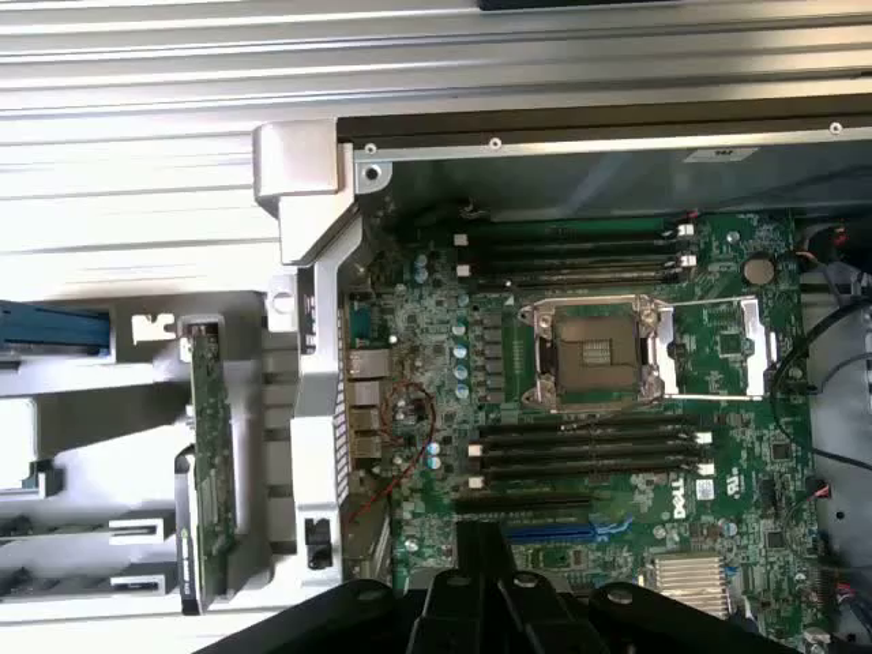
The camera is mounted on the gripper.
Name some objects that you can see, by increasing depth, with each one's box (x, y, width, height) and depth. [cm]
blue plastic part: [0, 301, 110, 51]; 26.9 cm
blue plastic part: [507, 516, 125, 29]; 34.8 cm
silver heatsink: [654, 553, 75, 66]; 34.9 cm
black cable: [768, 297, 104, 174]; 35.5 cm
blue plastic part: [349, 302, 24, 45]; 35.7 cm
green motherboard: [346, 214, 477, 433]; 36.0 cm

